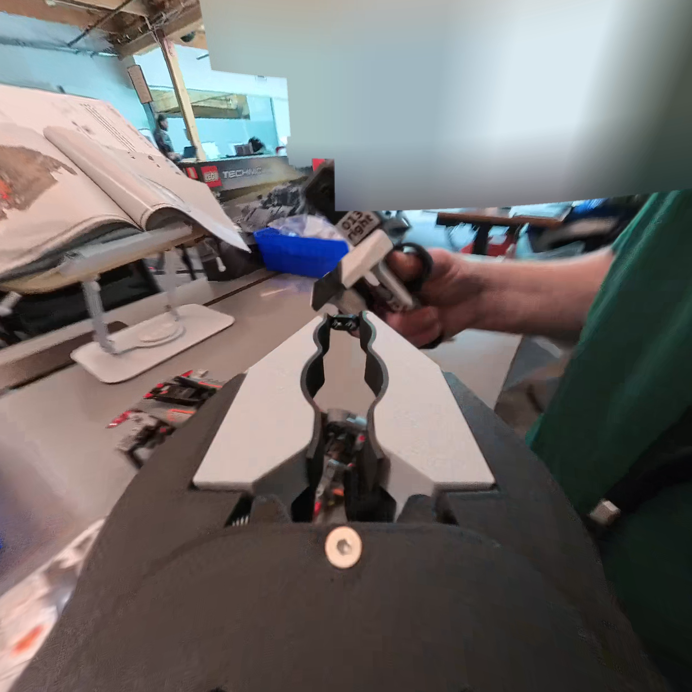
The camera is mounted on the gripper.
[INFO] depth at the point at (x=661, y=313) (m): 0.163
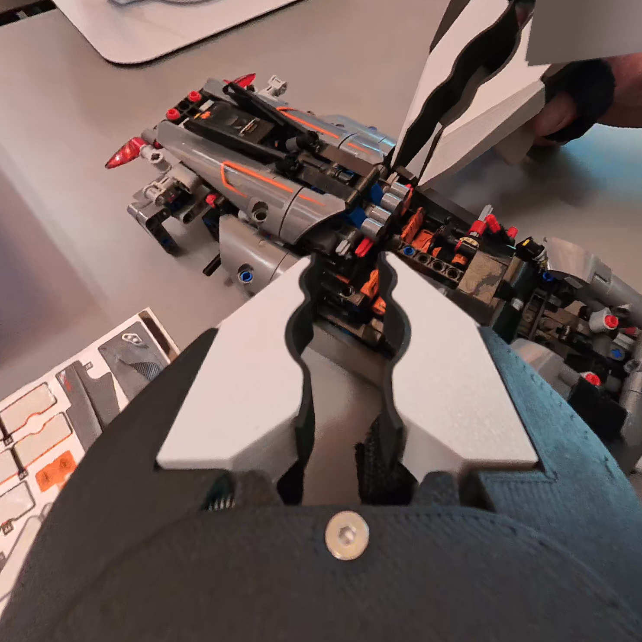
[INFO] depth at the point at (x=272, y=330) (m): 0.095
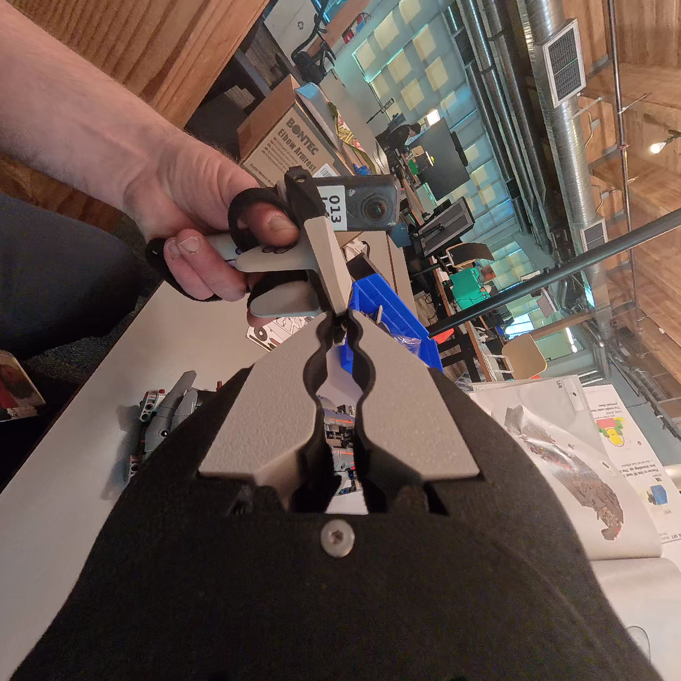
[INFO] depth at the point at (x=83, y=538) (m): 0.187
